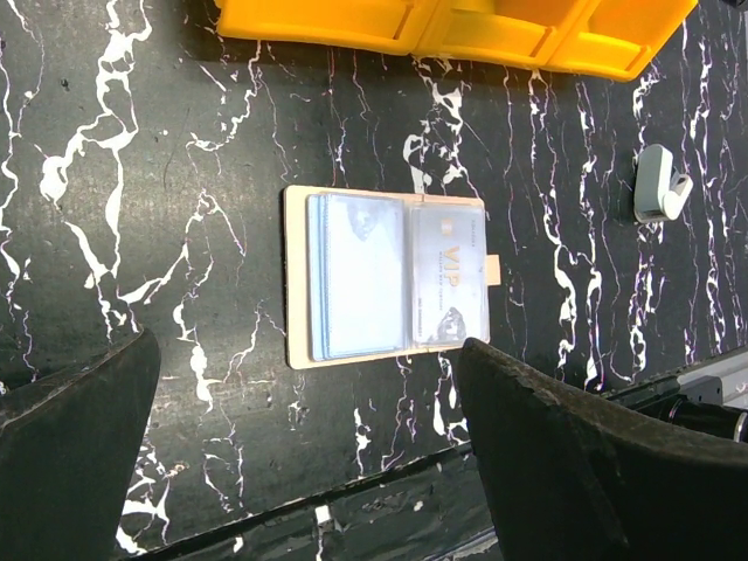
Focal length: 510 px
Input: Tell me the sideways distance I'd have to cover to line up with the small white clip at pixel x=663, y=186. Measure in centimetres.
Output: right by 31.7 cm
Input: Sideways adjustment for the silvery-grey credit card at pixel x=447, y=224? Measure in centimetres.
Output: right by 9.1 cm
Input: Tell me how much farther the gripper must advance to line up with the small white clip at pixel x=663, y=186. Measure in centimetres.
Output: 27.3 cm
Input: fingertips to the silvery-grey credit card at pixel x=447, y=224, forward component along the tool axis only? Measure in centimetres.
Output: 16.3 cm
